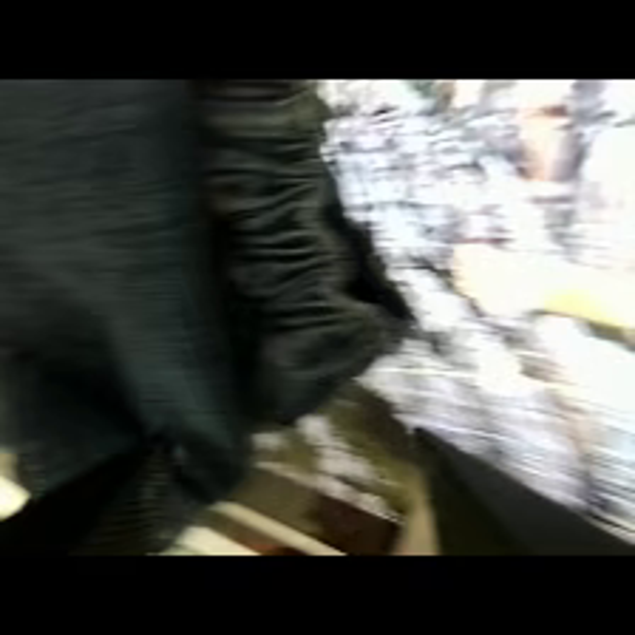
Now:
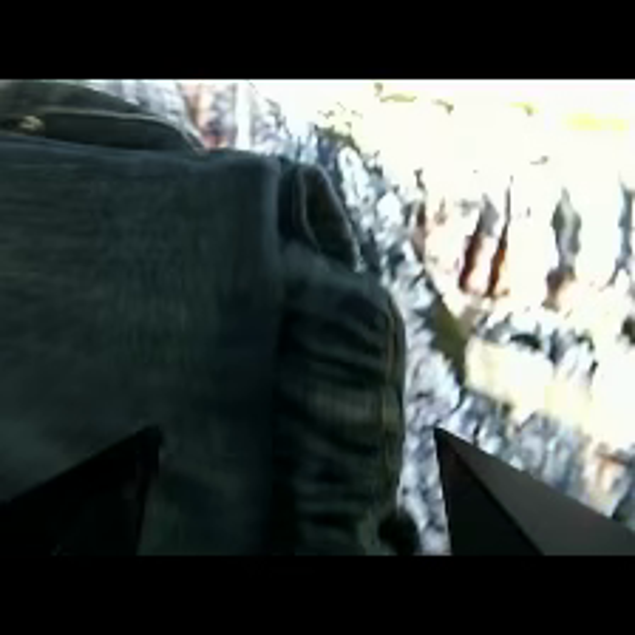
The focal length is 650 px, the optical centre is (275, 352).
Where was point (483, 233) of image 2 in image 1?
out of view
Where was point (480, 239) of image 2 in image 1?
out of view
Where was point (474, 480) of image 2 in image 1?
on the gripper
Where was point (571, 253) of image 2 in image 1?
out of view
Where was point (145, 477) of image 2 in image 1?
on the gripper
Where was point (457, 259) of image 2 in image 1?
out of view
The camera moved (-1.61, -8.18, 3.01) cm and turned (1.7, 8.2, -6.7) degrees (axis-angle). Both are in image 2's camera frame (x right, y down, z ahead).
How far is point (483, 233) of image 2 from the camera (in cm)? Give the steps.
In image 1: out of view, so can't triangulate
Depth ≈ 20.1 cm
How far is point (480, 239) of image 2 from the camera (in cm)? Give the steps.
In image 1: out of view, so can't triangulate
Depth ≈ 20.3 cm
